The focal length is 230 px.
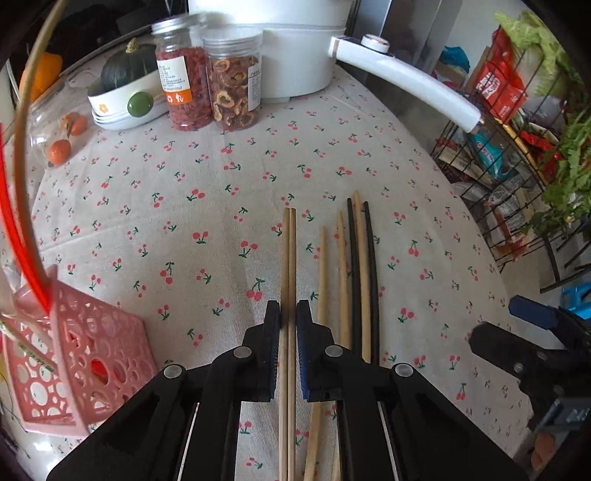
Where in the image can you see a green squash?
(128, 69)

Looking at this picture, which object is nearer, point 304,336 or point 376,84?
point 304,336

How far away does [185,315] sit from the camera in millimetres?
153

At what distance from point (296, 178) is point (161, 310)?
0.556ft

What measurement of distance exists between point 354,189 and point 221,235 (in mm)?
134

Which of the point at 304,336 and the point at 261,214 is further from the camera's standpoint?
the point at 261,214

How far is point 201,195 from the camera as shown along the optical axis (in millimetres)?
195

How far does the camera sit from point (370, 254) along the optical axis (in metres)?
0.185

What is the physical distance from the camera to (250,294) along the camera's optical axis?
16.5 centimetres

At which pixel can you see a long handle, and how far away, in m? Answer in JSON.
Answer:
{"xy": [403, 85], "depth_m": 0.194}

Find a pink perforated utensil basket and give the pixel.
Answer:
(85, 355)

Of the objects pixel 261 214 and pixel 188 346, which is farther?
pixel 261 214

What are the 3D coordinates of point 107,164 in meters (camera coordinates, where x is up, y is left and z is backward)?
(0.105, 0.225, -0.199)

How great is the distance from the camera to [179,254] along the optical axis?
171 millimetres

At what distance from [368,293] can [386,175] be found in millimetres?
140

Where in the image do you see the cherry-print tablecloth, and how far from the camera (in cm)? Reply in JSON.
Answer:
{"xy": [185, 207], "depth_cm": 18.8}

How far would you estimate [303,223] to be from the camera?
194 millimetres

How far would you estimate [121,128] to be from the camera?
0.210 metres

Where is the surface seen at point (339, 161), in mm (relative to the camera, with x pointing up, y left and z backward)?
(96, -55, -229)

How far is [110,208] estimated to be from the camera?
17.8 centimetres

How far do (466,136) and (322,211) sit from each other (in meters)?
0.368
